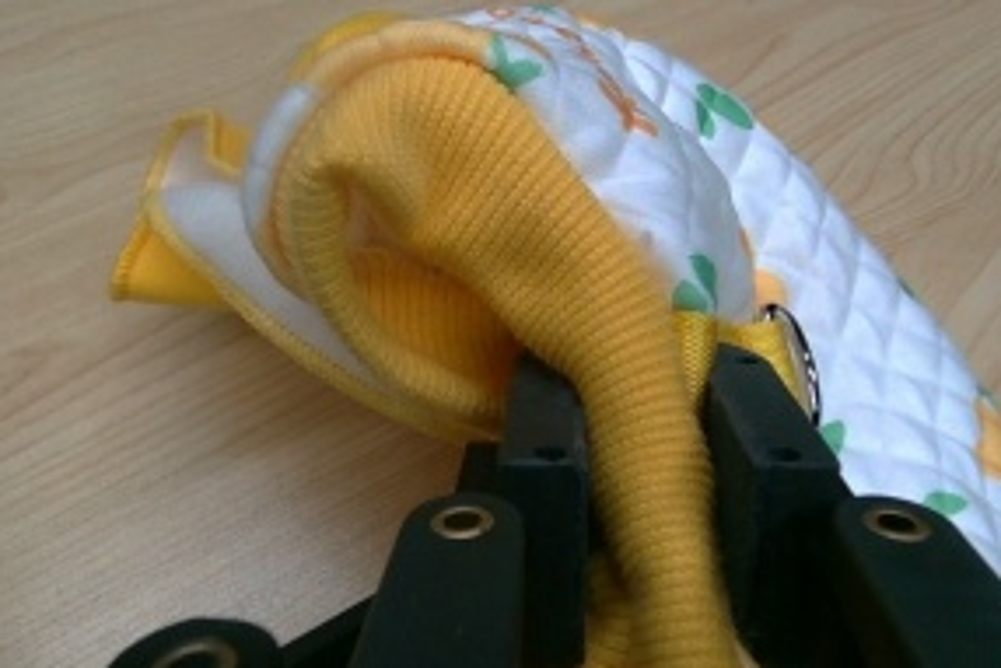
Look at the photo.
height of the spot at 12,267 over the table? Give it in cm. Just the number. 0.0
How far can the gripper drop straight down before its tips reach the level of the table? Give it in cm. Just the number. 6.2
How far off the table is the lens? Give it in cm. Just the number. 15.9
